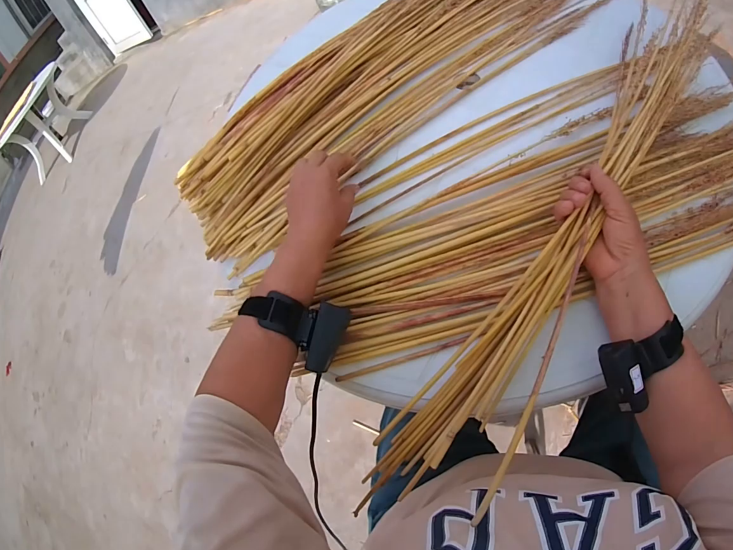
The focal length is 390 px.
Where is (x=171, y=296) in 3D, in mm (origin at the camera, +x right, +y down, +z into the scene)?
(-826, 108, 1493)

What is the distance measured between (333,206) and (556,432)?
891 millimetres

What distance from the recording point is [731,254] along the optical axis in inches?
11.81

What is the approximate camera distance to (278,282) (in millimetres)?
366

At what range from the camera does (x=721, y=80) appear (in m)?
0.352

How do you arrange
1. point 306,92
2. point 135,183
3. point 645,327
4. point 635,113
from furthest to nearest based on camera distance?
1. point 135,183
2. point 306,92
3. point 635,113
4. point 645,327

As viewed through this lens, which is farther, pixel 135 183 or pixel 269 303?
pixel 135 183

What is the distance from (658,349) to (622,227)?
12.0 cm

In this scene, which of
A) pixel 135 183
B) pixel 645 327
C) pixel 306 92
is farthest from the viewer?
pixel 135 183

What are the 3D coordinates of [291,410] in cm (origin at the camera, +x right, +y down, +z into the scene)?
(-24.8, 42.3, 116.6)

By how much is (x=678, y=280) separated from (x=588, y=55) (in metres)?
0.401

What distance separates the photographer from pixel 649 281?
0.293 metres

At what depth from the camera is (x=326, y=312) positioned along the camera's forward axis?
1.246 ft

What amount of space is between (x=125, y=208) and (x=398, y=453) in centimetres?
203.1

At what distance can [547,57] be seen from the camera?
489mm

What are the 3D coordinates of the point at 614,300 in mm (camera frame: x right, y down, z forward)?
(228, 30, 312)

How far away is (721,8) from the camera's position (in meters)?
1.117

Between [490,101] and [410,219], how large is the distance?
22.5 centimetres

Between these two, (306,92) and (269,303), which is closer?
(269,303)

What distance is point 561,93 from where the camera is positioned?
45.1 cm

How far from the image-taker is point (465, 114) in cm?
49.7

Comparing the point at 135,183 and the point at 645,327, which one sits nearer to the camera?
the point at 645,327

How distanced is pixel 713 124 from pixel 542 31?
31.6 cm
